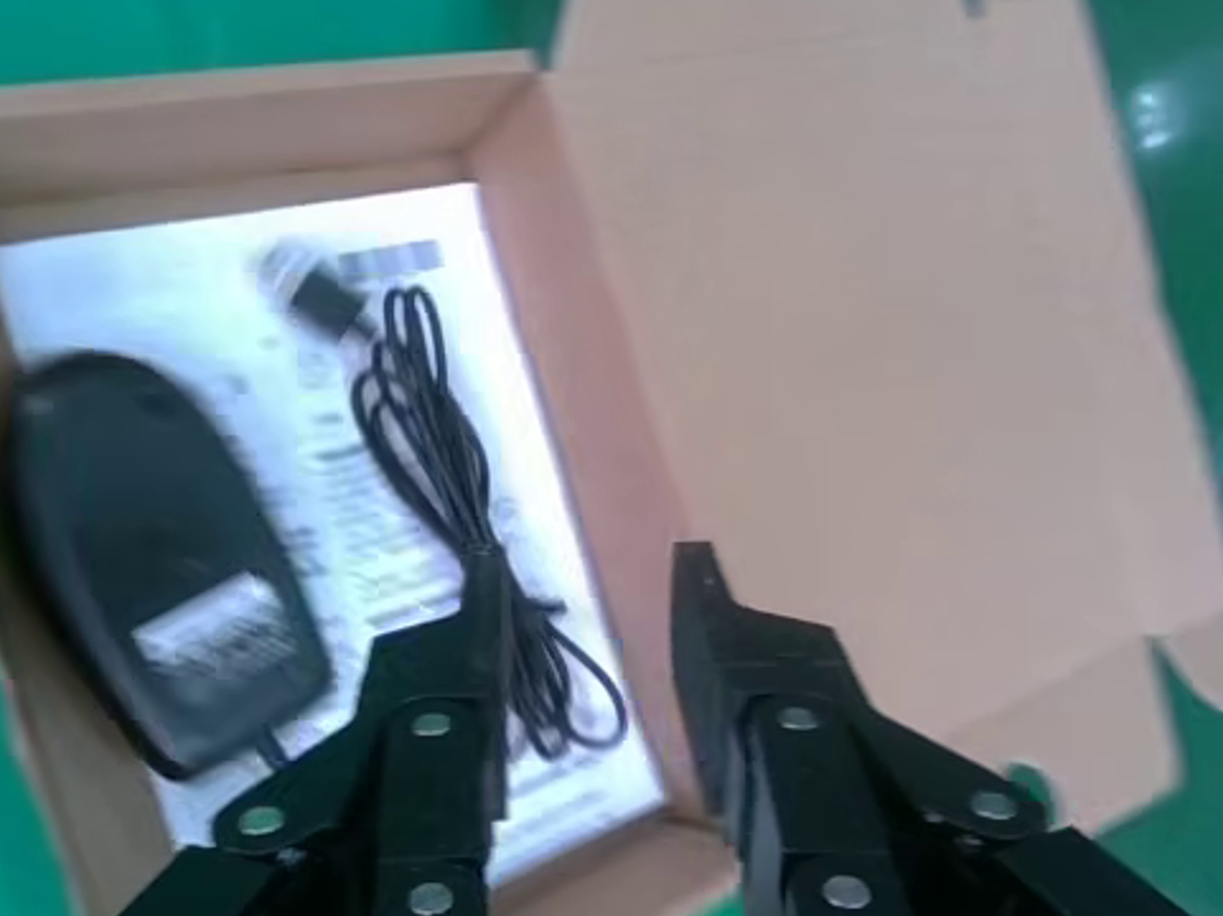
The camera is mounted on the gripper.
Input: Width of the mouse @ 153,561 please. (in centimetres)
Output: 5.9 centimetres.
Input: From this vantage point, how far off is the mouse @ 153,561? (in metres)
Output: 0.270 metres.
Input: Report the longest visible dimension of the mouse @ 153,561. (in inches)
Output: 4.3 inches.
